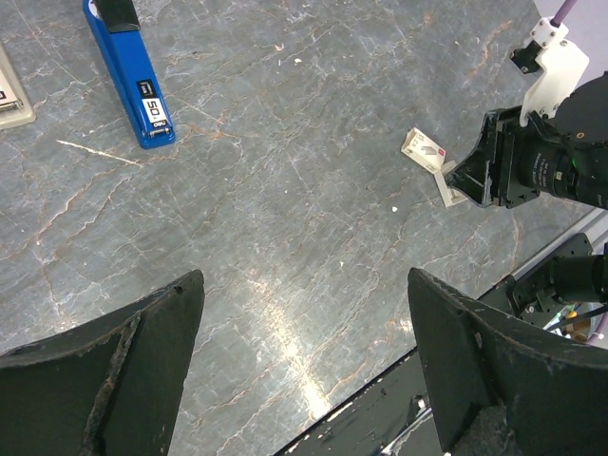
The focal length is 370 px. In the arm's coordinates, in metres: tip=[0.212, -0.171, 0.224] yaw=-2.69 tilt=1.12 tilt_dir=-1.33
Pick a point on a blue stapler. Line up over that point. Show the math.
Blue stapler: at (112, 19)
Spot straight below the gripper: (215, 295)
Error right in the picture: about -0.103 m
Error up in the picture: about 0.213 m
Picture right, in the arm's axes = (cos(yaw), sin(yaw)) = (cos(-2.69), sin(-2.69)) = (-0.900, -0.436)
Picture up, in the arm's axes = (-sin(yaw), cos(yaw)) = (0.436, -0.900)
Move = error right * picture right + error up * picture up = -0.103 * (-0.900, -0.436) + 0.213 * (0.436, -0.900) = (0.186, -0.147) m
New position = tip + move = (0.212, -0.171) + (0.186, -0.147) = (0.398, -0.318) m
Length of the move = sqrt(0.186^2 + (-0.147)^2) = 0.237 m
Lined up before the move (within 0.02 m)? 0.237 >= 0.02, so no
